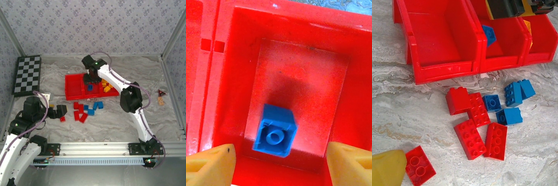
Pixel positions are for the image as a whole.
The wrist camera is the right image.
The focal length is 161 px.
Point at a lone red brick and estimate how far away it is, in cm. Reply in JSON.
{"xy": [419, 166], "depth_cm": 22.5}
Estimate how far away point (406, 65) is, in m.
0.287
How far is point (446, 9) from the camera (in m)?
0.347
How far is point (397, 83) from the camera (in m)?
0.269
